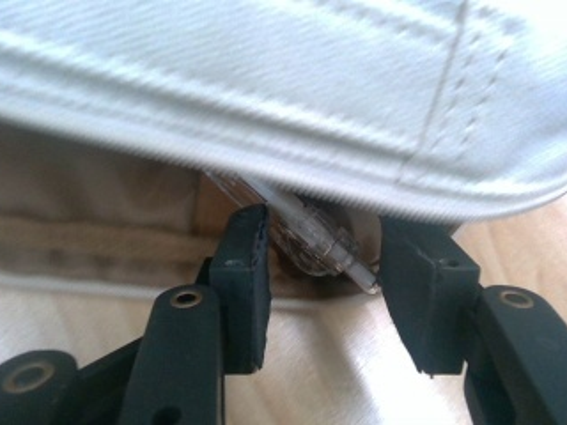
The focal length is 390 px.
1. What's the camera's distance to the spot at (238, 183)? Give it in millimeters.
~108 millimeters
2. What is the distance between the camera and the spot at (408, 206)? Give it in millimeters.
~67 millimeters
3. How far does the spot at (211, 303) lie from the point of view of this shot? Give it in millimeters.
~67 millimeters
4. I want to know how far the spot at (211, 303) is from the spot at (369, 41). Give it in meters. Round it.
~0.05 meters
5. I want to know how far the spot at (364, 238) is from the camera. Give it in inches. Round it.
~4 inches
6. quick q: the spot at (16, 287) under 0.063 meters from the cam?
no
